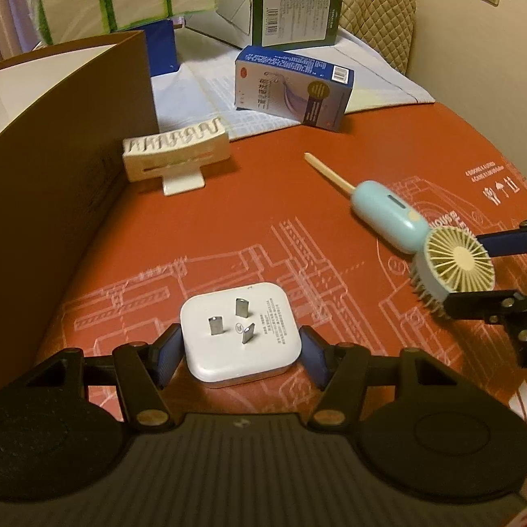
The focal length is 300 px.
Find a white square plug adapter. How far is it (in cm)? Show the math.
Position in the image: (218, 359)
Edges: (184, 346), (295, 323)
Size in pixels = √((295 - 184)² + (346 - 323)²) = 113 px
Real size ≈ 5.5 cm
Distance = focal length · real size / size in pixels = 300 · 5.5 / 113 = 14.6 cm
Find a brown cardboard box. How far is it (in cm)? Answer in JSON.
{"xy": [24, 174], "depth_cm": 12.9}
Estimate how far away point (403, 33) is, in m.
0.621
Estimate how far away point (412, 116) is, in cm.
33.0
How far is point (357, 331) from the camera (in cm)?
17.6
